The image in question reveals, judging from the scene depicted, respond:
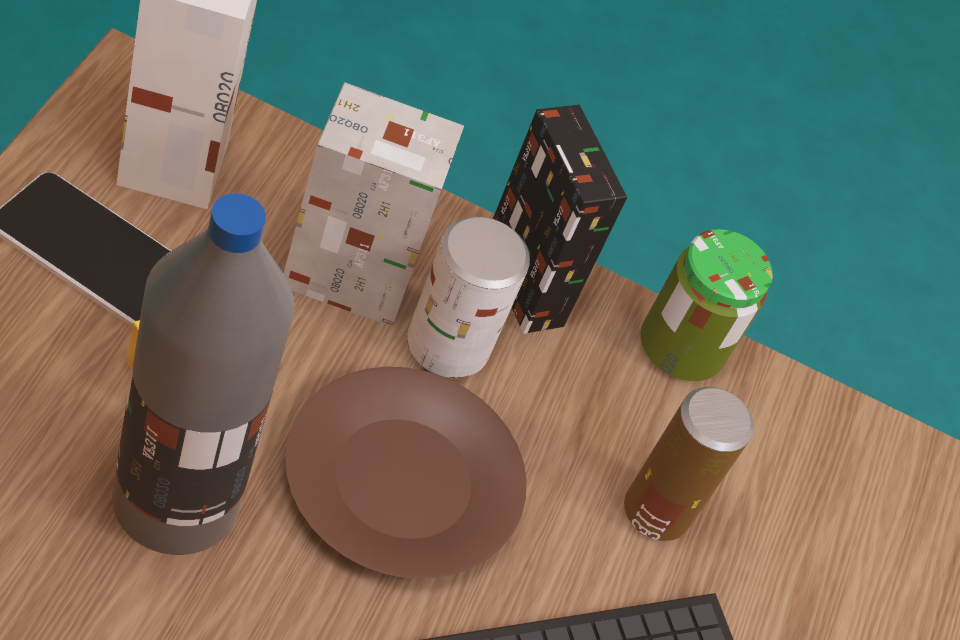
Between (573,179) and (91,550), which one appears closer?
(91,550)

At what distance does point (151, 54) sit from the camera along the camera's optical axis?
1221 mm

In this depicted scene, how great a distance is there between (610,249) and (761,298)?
47.92 inches

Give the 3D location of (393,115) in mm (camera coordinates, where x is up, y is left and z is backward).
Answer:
(146, 62, -1222)

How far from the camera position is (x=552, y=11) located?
9.157ft

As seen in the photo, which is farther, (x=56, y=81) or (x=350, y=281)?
(x=56, y=81)

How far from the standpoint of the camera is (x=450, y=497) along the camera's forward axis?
1237mm

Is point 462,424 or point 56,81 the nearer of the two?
point 462,424

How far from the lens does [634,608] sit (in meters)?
1.21

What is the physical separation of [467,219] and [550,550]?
24.7 cm

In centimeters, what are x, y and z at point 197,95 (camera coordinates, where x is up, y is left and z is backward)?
(16.4, 20.6, -124.7)

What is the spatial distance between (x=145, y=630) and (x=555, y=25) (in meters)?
1.82

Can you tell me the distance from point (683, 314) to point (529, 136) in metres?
0.18

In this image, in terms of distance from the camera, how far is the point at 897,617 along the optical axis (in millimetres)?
1278

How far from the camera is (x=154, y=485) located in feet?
3.59

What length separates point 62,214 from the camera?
129.5cm

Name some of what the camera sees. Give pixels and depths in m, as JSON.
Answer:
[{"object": "phone", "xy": [82, 243], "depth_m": 1.284}, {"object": "plate", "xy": [406, 472], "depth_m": 1.240}]

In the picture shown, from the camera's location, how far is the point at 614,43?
2.78 metres
